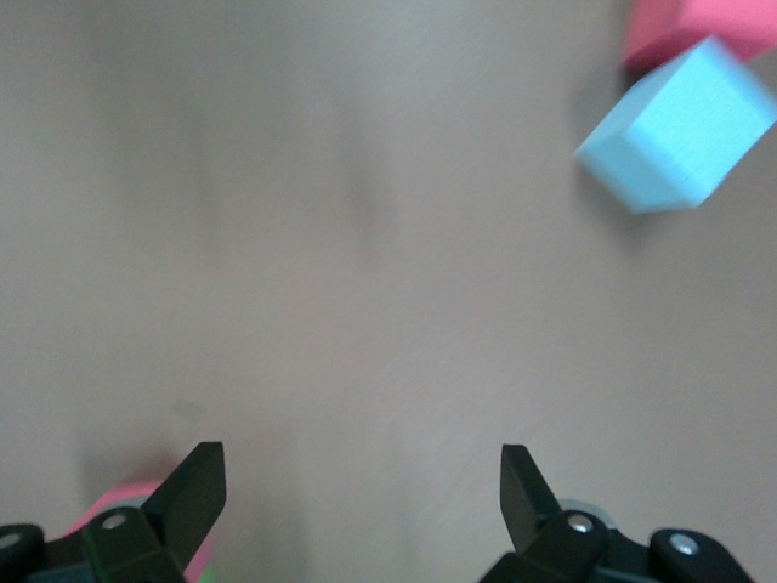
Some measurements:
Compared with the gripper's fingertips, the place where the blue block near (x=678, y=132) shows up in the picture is higher.
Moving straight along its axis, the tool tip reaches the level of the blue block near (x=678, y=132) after 0.10 metres.
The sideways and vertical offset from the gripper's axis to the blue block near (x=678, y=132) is 0.16 metres to the right and 0.14 metres up.
